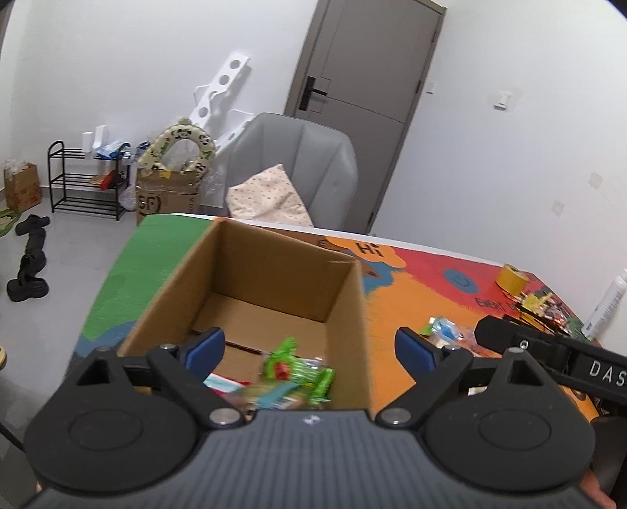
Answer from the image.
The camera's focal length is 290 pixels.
Is the separation between the open cardboard box at (274, 275) and the camera under 500 mm? yes
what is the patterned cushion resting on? it's resting on the grey chair behind the table.
Let me know the depth of the grey chair at (302, 172). 1086 mm
Compare the depth of the surface at (212, 50) and the colourful table mat at (423, 275). Which is farther? the surface at (212, 50)
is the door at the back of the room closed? yes, it's closed
Is it the surface at (540, 311) or the surface at (146, 225) that's closer to the camera? the surface at (146, 225)
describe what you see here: a black gripper with blue pads is in front of a table with a colourful cover, where a cardboard box holds some small packets, with a grey chair, a shoe rack and a grey door behind it.
